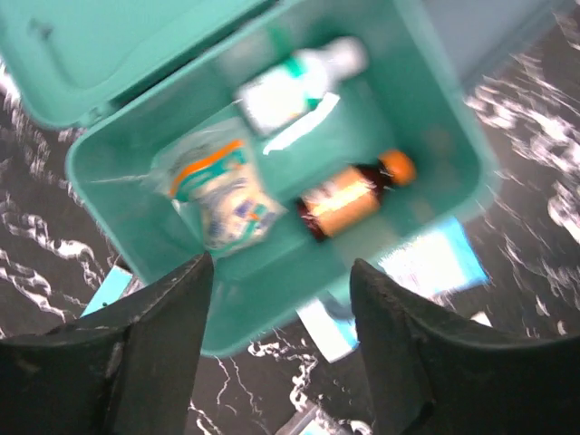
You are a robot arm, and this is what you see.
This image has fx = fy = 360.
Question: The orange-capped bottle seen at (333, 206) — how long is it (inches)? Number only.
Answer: 3.9

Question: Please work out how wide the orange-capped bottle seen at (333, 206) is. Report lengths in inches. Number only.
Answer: 1.6

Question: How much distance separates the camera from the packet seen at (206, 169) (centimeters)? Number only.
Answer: 27.3

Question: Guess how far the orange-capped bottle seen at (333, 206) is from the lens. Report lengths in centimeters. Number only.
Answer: 27.8

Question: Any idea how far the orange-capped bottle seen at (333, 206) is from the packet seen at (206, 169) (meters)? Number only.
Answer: 0.102

